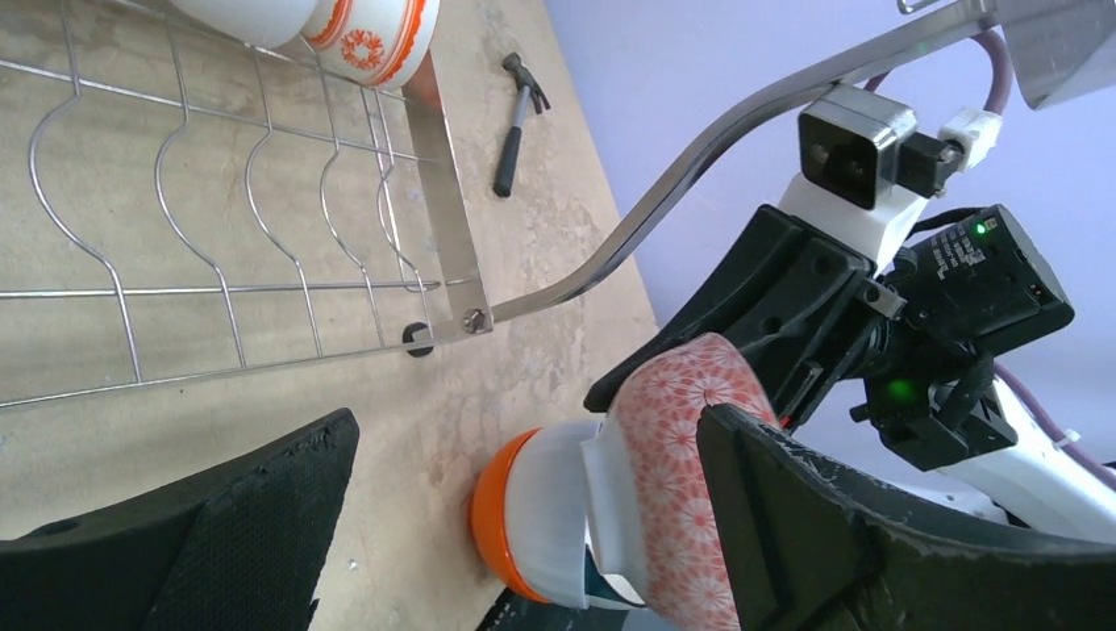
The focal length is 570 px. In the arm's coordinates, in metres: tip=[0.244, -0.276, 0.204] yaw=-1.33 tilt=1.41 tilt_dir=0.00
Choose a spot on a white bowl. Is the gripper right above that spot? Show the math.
White bowl: at (370, 36)
Spot straight below the gripper: (177, 486)
Gap right in the image ≈ -0.016 m, after correcting for the viewing angle (in raw pixels, the point is right of the landing spot)
Gap up in the image ≈ 0.201 m
Image right, in the arm's axes = (cos(yaw), sin(yaw)) = (cos(-1.33), sin(-1.33)) = (0.238, -0.971)
Image up, in the arm's axes = (-sin(yaw), cos(yaw)) = (0.971, 0.238)
Move = gap right * image right + gap up * image up = -0.016 * (0.238, -0.971) + 0.201 * (0.971, 0.238) = (0.191, 0.063) m
New position = tip + move = (0.244, -0.276) + (0.191, 0.063) = (0.435, -0.213) m
Distance to move = sqrt(0.191^2 + 0.063^2) = 0.201 m
Lined up (within 0.02 m)? 0.201 >= 0.02, so no
